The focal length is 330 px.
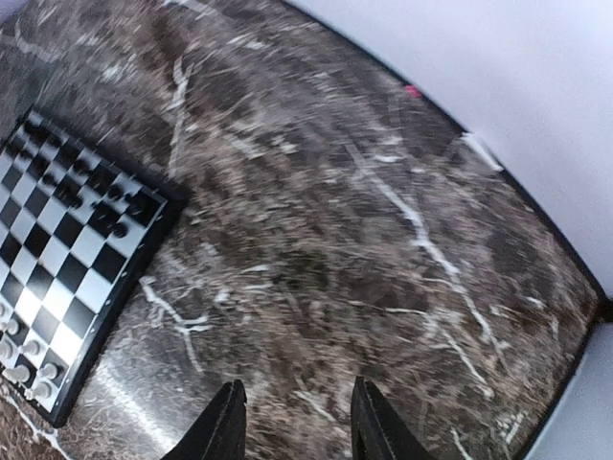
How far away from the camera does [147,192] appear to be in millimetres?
297

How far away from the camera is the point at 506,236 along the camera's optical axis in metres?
0.34

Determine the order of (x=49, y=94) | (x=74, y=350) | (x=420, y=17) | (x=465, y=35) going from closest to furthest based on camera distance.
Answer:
(x=74, y=350)
(x=465, y=35)
(x=420, y=17)
(x=49, y=94)

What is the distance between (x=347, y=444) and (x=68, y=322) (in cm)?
29.7

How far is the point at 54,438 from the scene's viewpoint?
23.9 cm

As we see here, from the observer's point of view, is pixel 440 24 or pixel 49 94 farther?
pixel 49 94

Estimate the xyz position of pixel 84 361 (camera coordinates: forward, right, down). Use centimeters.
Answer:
(25.3, -20.5, 12.6)

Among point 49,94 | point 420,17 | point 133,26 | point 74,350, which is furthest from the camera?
point 133,26

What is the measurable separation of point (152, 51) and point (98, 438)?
0.46 metres

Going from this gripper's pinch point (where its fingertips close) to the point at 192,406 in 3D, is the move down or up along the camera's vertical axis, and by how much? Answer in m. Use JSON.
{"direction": "down", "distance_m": 0.114}

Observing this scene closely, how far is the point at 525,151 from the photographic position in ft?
1.10

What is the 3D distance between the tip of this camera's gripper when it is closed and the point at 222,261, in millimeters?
224

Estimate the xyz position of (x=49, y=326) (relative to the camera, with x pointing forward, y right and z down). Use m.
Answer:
(0.256, -0.250, 0.096)

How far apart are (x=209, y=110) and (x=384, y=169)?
0.20 meters

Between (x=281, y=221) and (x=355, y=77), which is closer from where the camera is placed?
(x=281, y=221)

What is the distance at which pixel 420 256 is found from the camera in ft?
1.05

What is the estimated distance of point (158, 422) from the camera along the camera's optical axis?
10.26 inches

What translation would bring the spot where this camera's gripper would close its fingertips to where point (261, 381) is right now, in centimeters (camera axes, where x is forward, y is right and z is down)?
(18.7, -3.3, 8.7)

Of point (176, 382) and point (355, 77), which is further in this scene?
point (355, 77)

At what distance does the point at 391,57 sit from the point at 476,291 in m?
0.31

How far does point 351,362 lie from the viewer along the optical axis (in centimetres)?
29.0

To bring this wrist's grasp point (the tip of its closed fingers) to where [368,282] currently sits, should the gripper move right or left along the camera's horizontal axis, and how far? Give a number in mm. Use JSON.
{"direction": "right", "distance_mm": 68}

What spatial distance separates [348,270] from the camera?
0.31m

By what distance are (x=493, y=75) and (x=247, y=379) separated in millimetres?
410

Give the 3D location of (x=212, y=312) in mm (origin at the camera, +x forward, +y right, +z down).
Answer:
(292, -79, 76)

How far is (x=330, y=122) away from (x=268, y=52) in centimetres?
12.8

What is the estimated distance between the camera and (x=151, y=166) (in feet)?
1.05
